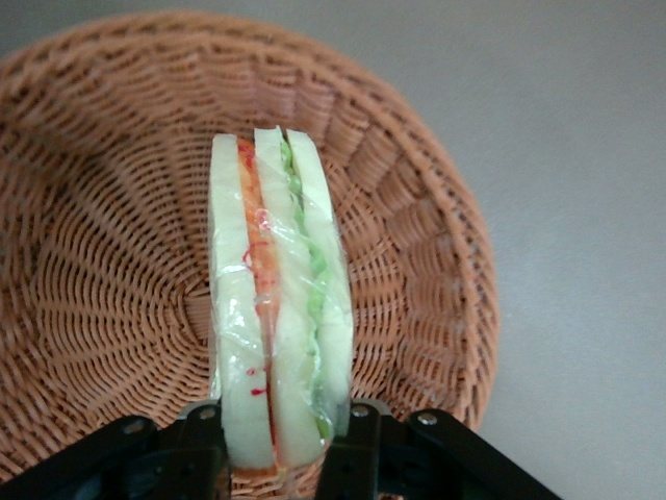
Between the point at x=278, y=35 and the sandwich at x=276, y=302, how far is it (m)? 0.122 m
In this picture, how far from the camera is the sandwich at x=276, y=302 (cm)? 11.5 cm
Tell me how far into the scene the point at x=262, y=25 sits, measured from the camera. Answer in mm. 172 mm
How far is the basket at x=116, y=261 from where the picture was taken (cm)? 22.9 cm
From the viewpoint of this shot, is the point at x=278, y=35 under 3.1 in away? no
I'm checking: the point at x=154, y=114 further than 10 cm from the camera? yes
